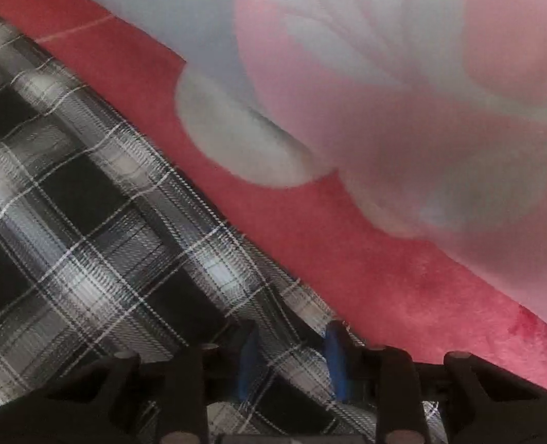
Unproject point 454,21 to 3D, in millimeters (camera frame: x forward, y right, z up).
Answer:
(77, 43, 49)

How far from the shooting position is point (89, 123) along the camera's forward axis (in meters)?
0.147

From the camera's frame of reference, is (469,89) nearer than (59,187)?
Yes

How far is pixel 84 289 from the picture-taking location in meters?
0.119

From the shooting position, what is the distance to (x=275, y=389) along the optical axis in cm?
13.5

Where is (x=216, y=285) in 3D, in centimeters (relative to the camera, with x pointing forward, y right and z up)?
(14.2, -2.1, -2.4)

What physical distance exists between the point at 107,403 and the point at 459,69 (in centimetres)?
11.3

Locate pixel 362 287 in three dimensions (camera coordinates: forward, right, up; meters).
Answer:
(0.175, 0.041, -0.030)

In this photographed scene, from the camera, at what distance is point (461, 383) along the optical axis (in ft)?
0.240

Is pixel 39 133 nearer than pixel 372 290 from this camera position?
Yes

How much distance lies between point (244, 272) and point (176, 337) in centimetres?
3.8

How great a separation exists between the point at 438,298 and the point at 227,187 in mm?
125

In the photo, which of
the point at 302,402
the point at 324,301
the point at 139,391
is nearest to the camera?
the point at 139,391

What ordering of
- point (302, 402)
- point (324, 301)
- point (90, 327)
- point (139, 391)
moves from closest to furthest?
point (139, 391) < point (90, 327) < point (302, 402) < point (324, 301)

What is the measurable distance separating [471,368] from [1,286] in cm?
14.3

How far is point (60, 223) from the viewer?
0.407 ft

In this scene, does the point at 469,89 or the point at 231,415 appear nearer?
the point at 469,89

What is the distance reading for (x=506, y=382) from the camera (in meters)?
0.072

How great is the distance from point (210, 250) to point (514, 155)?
0.364 ft

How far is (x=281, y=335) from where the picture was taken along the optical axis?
14.5 cm

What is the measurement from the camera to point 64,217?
126 mm

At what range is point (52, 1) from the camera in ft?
0.574

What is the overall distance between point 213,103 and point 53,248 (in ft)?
0.328
